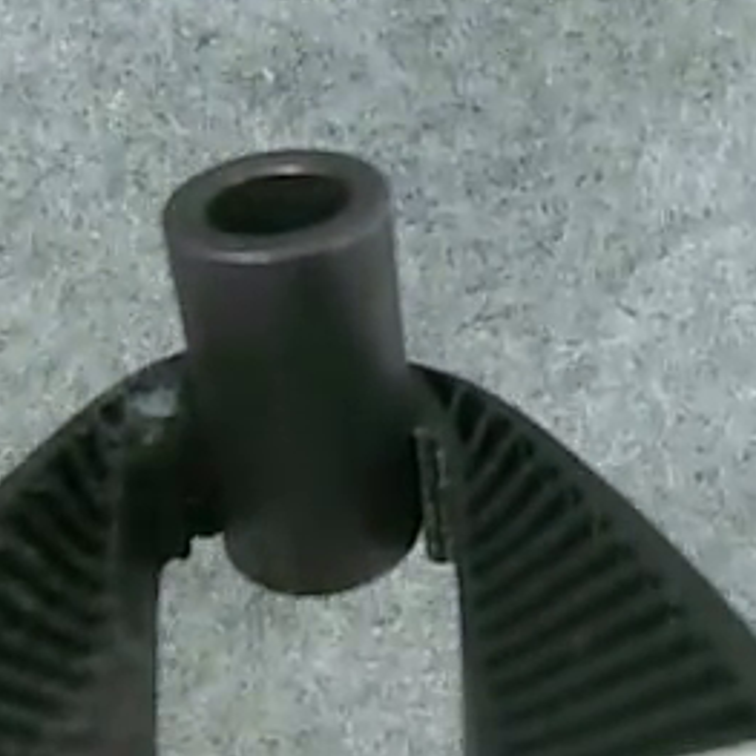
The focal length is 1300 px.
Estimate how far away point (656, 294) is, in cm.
29.1
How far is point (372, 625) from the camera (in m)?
0.278
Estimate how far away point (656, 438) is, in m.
0.293
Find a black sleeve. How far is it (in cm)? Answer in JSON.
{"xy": [286, 349], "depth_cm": 11.4}
